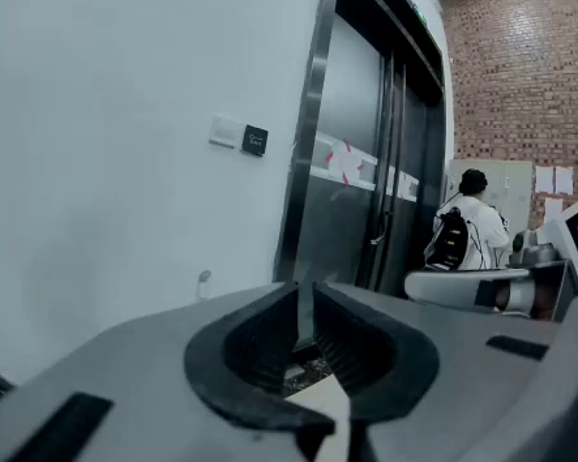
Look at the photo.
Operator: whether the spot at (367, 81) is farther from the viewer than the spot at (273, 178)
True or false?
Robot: true
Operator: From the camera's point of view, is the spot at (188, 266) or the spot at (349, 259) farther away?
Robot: the spot at (349, 259)
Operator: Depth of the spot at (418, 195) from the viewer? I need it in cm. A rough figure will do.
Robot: around 178 cm
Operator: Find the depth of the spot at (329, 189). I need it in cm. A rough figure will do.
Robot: around 106 cm
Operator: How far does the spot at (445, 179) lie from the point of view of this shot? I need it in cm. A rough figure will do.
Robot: around 174 cm
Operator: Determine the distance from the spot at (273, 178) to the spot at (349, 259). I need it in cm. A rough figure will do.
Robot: around 87 cm
